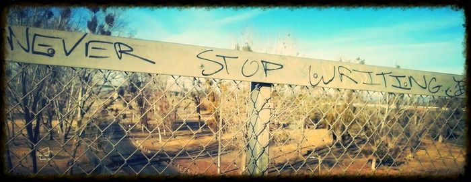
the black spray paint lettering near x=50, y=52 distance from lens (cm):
68.5
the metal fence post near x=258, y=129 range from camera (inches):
36.8
